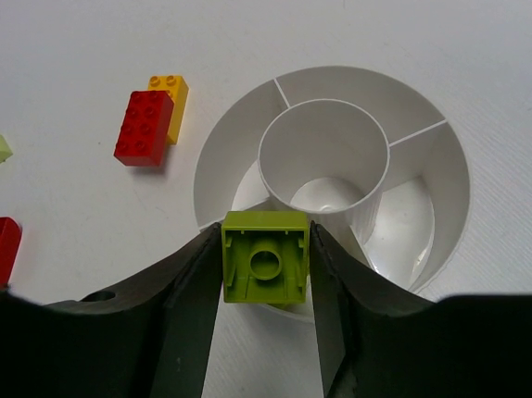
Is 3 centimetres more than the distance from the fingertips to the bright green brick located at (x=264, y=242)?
Yep.
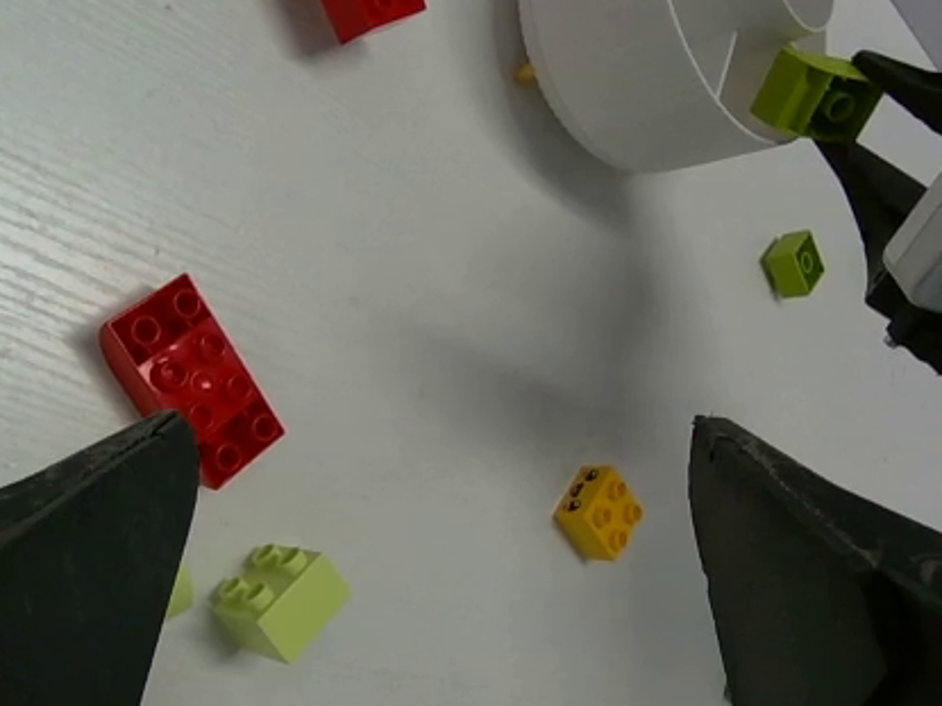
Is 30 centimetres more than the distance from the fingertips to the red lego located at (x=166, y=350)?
Yep.
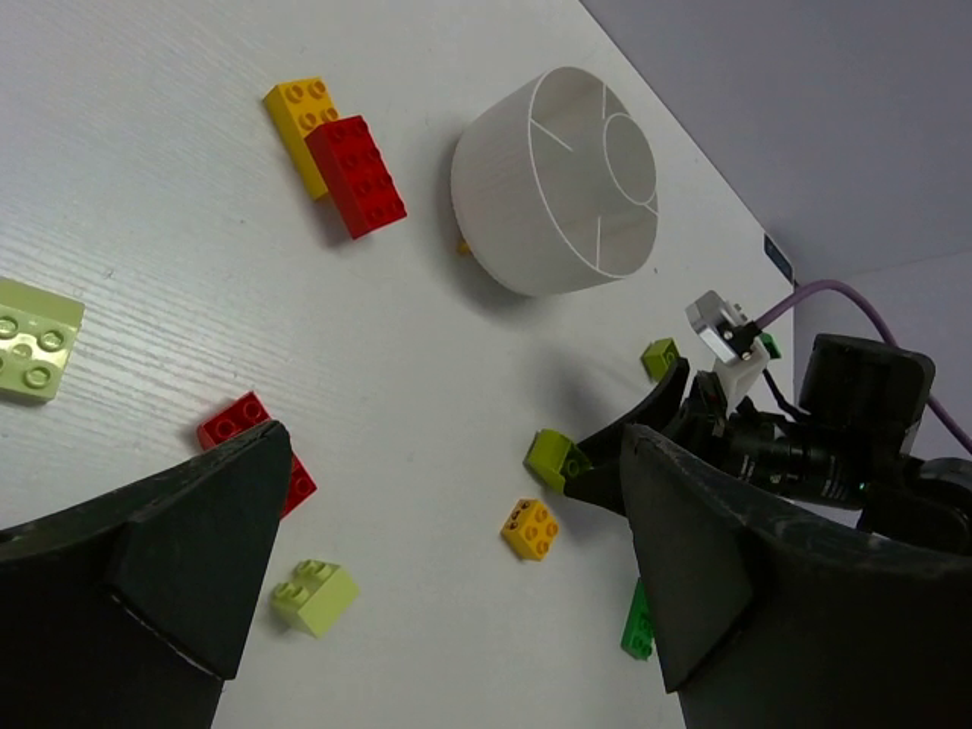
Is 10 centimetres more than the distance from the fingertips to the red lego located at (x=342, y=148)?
Nope.
